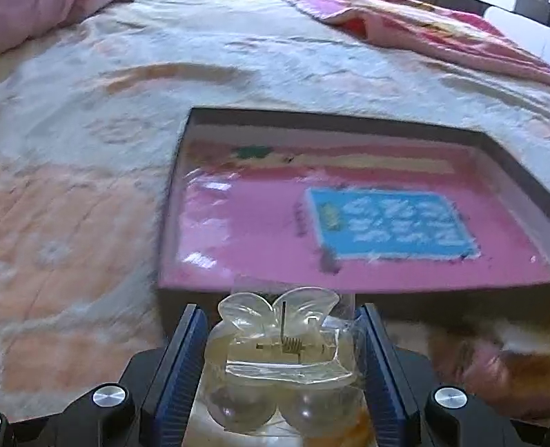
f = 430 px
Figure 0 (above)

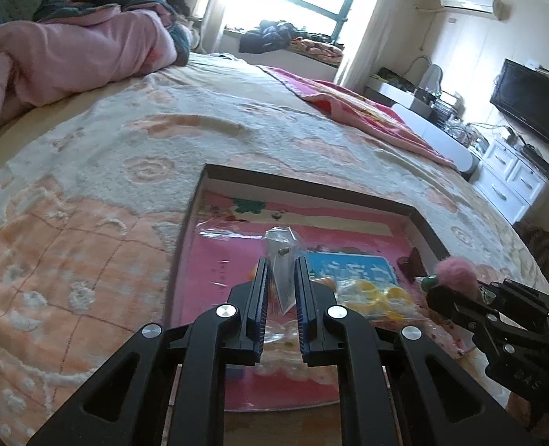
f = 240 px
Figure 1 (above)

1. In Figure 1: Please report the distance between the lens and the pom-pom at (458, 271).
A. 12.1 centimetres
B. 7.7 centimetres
A.
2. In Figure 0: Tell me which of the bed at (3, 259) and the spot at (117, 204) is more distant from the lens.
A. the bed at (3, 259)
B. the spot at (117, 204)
B.
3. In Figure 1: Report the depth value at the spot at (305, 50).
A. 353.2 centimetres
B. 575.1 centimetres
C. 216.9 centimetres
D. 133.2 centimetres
C.
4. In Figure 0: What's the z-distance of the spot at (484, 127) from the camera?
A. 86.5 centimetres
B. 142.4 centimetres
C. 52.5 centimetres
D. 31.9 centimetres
C.
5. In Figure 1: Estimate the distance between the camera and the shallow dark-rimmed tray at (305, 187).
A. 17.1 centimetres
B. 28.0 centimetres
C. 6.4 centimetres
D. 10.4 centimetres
B.
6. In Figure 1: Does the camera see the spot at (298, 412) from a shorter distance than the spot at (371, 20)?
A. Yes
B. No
A.
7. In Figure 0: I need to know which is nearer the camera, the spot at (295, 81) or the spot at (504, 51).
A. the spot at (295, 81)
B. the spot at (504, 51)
A.
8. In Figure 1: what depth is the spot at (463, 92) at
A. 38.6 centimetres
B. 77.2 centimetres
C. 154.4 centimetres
C.
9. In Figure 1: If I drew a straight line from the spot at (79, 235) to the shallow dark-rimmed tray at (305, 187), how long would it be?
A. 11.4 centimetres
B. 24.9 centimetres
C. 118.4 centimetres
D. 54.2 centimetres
B.
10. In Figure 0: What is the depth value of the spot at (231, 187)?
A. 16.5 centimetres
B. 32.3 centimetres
B.
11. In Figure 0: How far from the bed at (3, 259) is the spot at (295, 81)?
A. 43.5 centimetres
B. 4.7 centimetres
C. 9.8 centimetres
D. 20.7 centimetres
A.
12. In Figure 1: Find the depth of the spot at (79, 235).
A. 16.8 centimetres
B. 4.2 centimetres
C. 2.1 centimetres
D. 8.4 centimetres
A.
